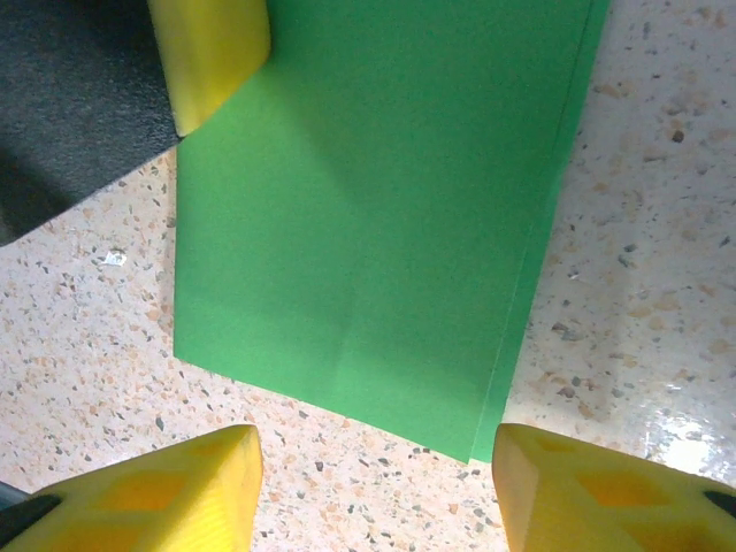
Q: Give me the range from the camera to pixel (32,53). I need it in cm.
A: Around 6 cm.
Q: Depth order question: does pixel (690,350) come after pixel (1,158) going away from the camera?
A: Yes.
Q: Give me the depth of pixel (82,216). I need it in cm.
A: Around 14 cm.
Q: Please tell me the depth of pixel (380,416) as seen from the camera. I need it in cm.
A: Around 12 cm.
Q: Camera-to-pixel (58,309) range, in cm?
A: Around 16 cm.
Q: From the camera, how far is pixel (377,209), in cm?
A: Around 11 cm.
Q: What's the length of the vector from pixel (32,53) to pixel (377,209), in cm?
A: Around 7 cm.
